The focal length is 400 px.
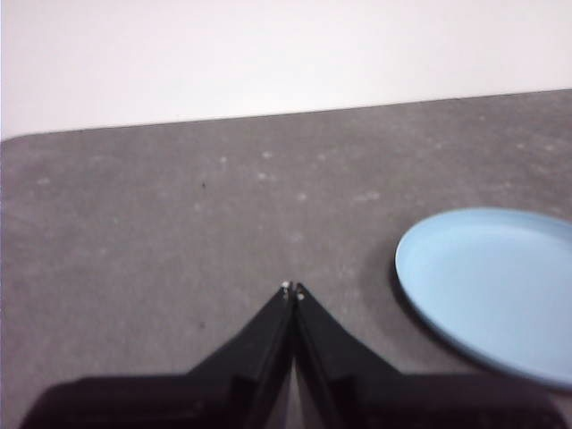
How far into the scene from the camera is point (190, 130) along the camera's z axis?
0.720 meters

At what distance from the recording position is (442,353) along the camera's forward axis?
290mm

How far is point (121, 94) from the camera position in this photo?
0.722 metres

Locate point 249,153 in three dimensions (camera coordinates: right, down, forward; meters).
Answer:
(-0.066, -0.095, 0.619)

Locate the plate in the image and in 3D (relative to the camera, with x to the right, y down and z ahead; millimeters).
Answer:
[492,289], at (166, 61, 339)

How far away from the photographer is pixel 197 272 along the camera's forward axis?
0.374 m

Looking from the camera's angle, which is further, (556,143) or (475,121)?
(475,121)

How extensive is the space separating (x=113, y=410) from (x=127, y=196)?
0.491 m

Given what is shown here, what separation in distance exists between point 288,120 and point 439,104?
1.022 ft

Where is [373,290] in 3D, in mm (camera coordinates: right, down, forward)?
(69, 65, 348)

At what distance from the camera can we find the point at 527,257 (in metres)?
0.371

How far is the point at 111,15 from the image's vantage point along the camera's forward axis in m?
0.664

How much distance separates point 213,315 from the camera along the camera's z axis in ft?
1.068

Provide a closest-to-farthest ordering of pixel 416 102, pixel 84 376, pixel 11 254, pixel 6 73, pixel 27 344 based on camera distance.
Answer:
pixel 84 376, pixel 27 344, pixel 11 254, pixel 6 73, pixel 416 102

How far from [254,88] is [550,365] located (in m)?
0.644

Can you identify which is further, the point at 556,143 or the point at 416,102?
the point at 416,102

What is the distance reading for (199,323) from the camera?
319 millimetres

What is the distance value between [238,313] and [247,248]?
91 millimetres
